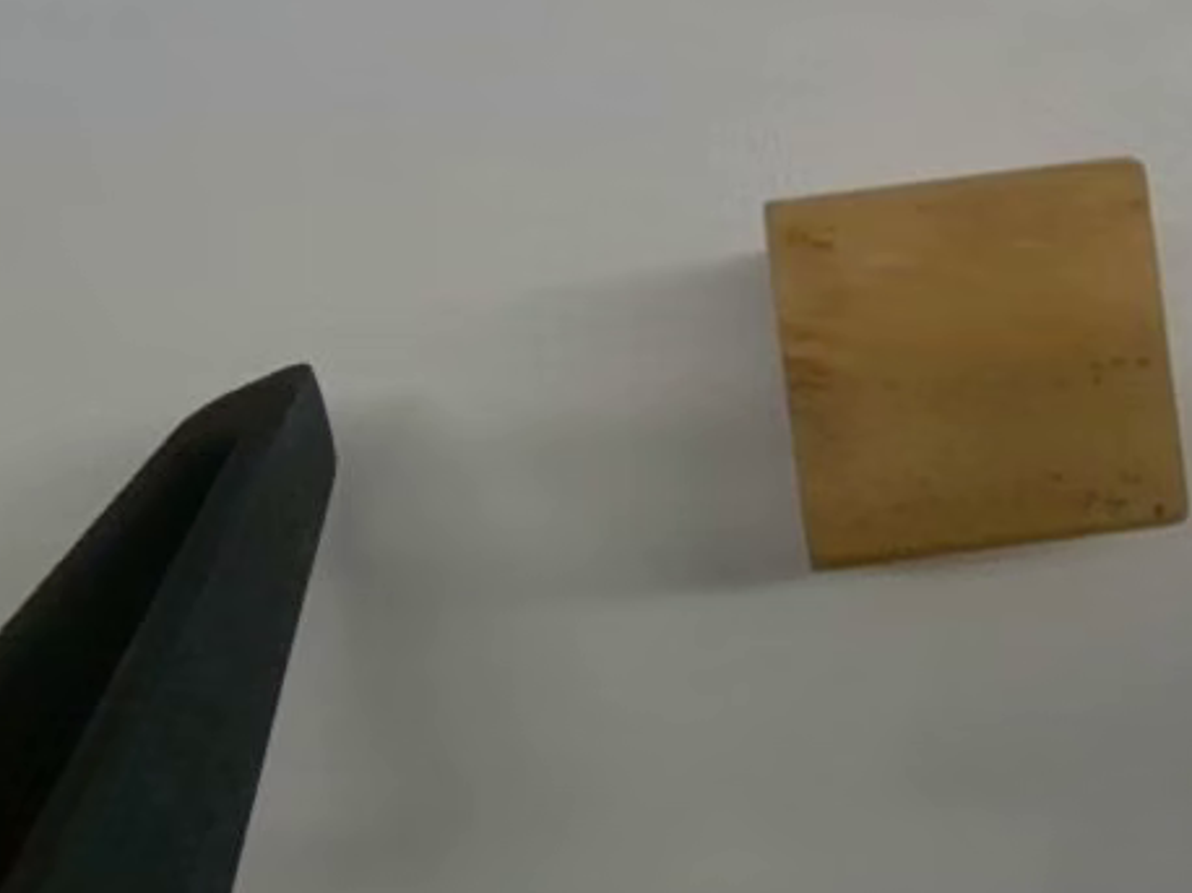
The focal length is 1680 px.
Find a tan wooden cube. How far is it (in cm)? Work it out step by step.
Position in the image: (974, 363)
Edges: (783, 388), (1166, 340)
Apparent span = √((1166 - 783)² + (388 - 340)²) = 386 px
Actual span ≈ 2.8 cm
Depth = focal length × actual span / apparent span = 1680 × 2.8 / 386 = 12.2 cm
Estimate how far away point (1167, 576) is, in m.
0.15
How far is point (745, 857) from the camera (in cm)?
15.2
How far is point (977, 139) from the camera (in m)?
0.15
